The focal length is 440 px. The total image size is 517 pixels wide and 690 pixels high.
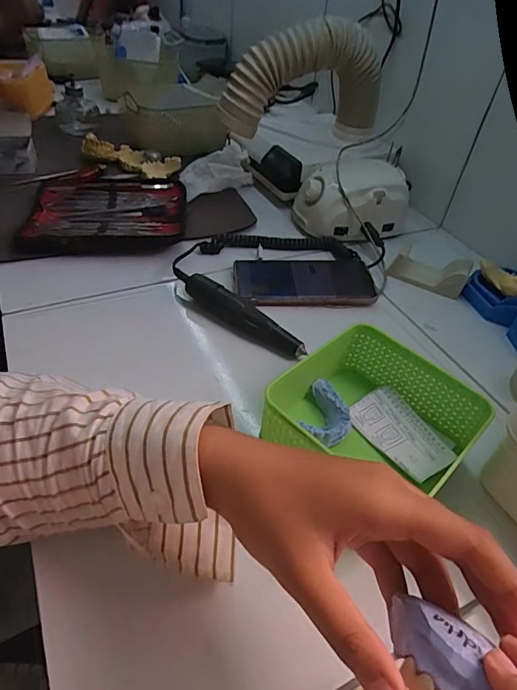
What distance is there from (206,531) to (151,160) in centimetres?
58.5

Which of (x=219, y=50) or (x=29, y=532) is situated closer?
(x=29, y=532)

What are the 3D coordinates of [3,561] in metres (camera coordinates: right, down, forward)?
(-0.400, 0.340, 0.689)

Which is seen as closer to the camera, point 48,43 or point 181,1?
point 48,43

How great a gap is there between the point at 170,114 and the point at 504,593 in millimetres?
733

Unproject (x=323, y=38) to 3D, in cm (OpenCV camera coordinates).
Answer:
(7.9, -37.2, 53.9)

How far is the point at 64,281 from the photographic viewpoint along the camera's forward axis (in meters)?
0.49

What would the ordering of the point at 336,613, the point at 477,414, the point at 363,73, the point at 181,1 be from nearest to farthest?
the point at 336,613, the point at 477,414, the point at 363,73, the point at 181,1

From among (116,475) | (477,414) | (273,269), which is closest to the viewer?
(116,475)

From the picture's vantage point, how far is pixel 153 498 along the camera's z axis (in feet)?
0.71

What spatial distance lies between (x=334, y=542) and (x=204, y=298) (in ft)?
1.03

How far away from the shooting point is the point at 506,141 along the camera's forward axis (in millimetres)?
558

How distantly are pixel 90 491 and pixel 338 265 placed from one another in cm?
39.0

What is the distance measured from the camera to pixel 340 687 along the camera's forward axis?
0.25 meters

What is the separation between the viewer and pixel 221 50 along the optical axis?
1035mm

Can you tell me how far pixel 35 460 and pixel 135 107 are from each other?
617 millimetres

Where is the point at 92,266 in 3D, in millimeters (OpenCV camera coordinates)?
(-194, -92, 515)

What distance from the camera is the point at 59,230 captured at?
543mm

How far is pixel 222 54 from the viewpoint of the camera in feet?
3.45

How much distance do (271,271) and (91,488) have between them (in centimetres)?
34.4

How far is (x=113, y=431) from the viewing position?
23.2 centimetres

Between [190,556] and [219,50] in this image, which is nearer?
[190,556]

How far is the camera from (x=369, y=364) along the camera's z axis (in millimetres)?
397
